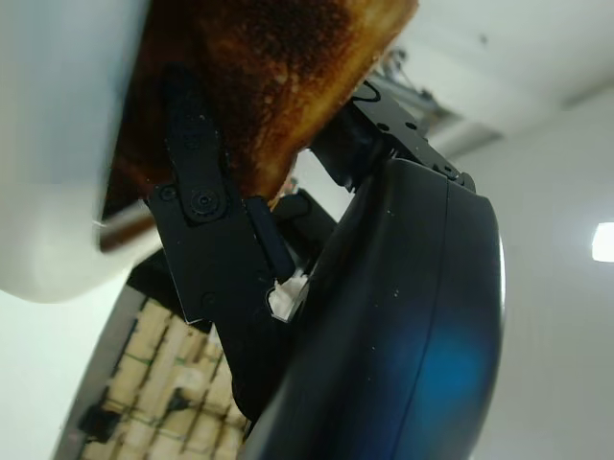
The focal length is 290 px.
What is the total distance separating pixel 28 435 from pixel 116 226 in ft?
1.435

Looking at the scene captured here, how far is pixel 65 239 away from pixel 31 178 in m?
0.019

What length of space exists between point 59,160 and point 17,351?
0.344 metres

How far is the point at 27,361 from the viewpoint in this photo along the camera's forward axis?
29.9cm

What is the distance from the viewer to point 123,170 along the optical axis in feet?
0.326

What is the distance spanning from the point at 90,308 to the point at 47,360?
7.5 cm

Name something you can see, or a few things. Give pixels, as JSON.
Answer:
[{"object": "toast", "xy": [259, 77]}, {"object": "bright light", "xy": [602, 241]}]

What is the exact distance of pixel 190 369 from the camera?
2862mm

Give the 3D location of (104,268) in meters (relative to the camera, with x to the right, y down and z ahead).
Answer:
(-0.064, 0.015, 0.096)

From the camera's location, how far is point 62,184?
0.205 feet

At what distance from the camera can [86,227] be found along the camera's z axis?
0.249ft

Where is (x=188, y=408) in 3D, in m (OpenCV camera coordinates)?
(-1.017, 1.733, 2.701)

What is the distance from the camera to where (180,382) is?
2795 millimetres

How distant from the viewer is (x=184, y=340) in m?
2.957

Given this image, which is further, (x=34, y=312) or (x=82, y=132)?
(x=34, y=312)

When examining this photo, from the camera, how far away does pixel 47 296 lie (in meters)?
0.078
